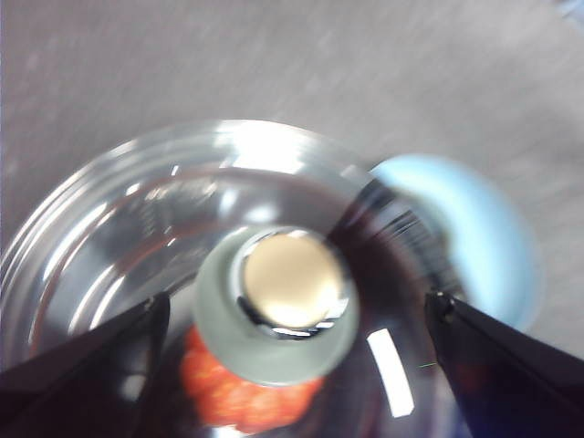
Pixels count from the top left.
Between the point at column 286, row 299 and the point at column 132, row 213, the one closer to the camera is the point at column 286, row 299.
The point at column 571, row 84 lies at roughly 24.9in from the camera.
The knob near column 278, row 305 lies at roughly 6.0in from the camera.
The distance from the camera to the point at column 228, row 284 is 6.6in.
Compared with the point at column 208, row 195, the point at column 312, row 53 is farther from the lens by 9.3in.
